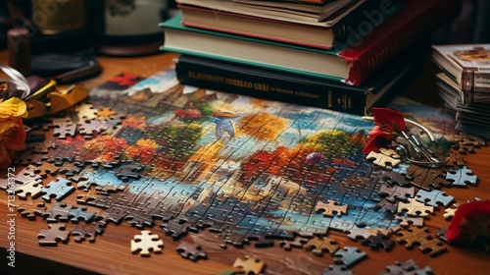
1. Can you estimate how long the dark book at pixel (299, 83) is? No need to be exact.
25 cm
